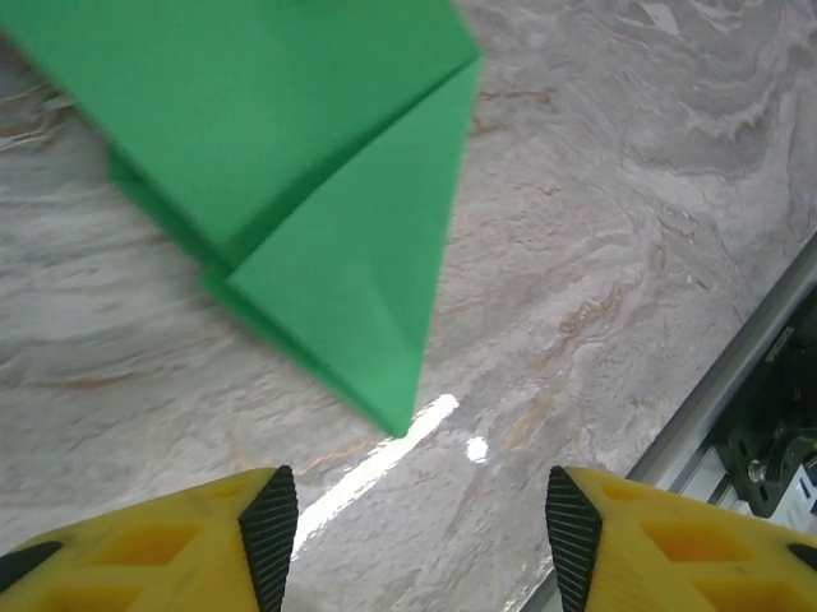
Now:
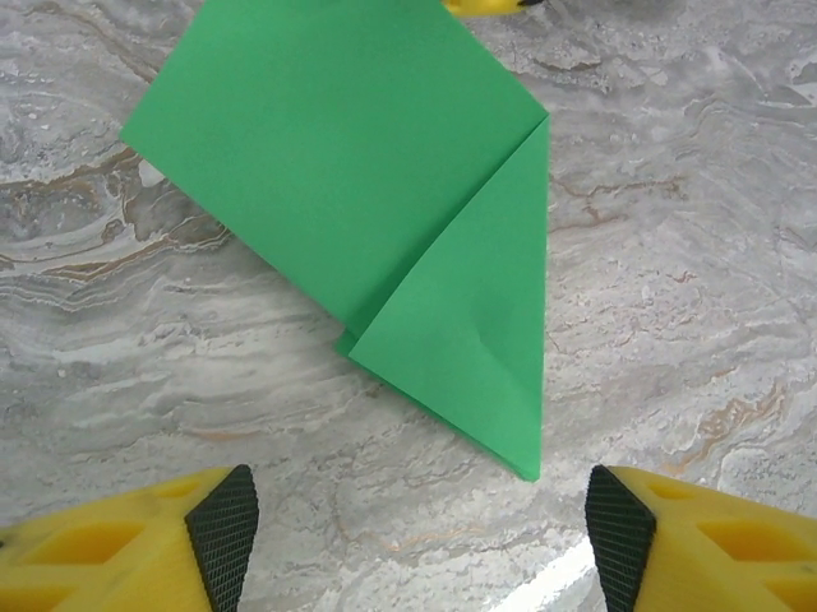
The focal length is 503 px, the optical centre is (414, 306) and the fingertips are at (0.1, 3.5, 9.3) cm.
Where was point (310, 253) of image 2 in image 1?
[189, 166]
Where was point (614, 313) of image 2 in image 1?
[493, 225]
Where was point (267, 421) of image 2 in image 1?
[143, 360]
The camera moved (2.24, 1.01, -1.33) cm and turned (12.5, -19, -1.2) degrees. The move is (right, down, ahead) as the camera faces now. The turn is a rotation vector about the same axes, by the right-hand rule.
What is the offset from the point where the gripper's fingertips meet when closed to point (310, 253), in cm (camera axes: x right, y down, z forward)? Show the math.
In image 1: (189, 166)
Lens distortion: small
With the camera's turn undone = (189, 166) rotated by (-12.5, 19, 1.2) degrees = (375, 284)
Disparity in x = 375 - 310 = 65 px
Pixels from centre = 375 - 414 = -39 px
Depth = (focal length * move right - pixels from centre * move ahead) / disparity = (503 * 2.24 - (-39) * (-1.33)) / 65 = (1126.72 - 51.87) / 65 = 1074.85 / 65 = 16.5 cm
Right of the camera = (x - centre x) * depth / focal length = (310 - 414) * 16.5 / 503 = -3.4 cm
Down from the camera = (y - centre y) * depth / focal length = (253 - 306) * 16.5 / 503 = -1.7 cm
Offset = (right, down, depth) - fingertips = (-3.4, -1.7, 16.5) - (0.1, 3.5, 9.3) = (-3.5, -5.2, 7.2) cm
Between the fingers? no
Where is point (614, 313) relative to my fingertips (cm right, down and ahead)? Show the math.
In image 1: (493, 225)
Lens distortion: small
With the camera's turn undone = (493, 225) rotated by (-12.5, 19, 1.2) degrees = (680, 337)
Disparity in x = 680 - 614 = 66 px
Pixels from centre = 680 - 414 = 266 px
Depth = (focal length * move right - pixels from centre * move ahead) / disparity = (503 * 2.24 - 266 * (-1.33)) / 66 = (1126.72 - (-353.78)) / 66 = 1480.5 / 66 = 22.4 cm
Right of the camera = (x - centre x) * depth / focal length = (614 - 414) * 22.4 / 503 = 8.9 cm
Down from the camera = (y - centre y) * depth / focal length = (313 - 306) * 22.4 / 503 = 0.3 cm
Offset = (right, down, depth) - fingertips = (8.9, 0.3, 22.4) - (0.1, 3.5, 9.3) = (8.8, -3.2, 13.1) cm
Between the fingers? no
